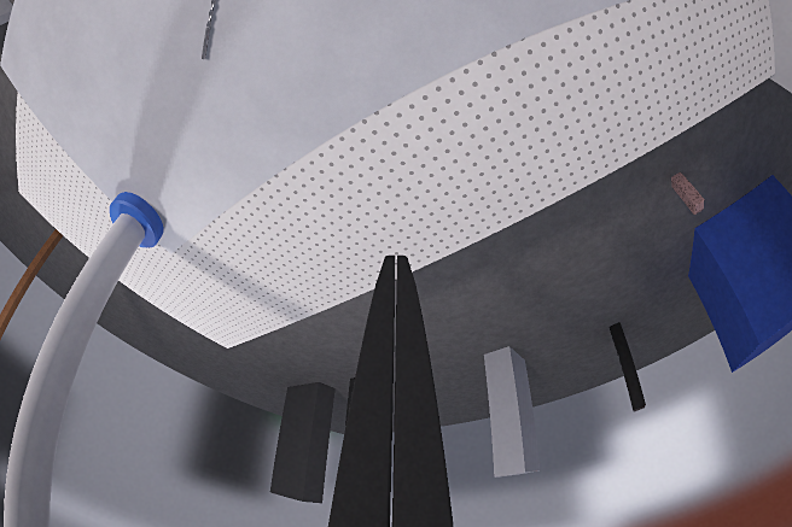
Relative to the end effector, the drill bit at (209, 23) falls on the left.
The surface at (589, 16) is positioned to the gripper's right.
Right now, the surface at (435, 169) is 6.4 inches from the gripper tips.
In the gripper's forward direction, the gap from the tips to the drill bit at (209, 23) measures 5.9 inches.
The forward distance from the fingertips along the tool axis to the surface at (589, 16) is 5.8 inches.
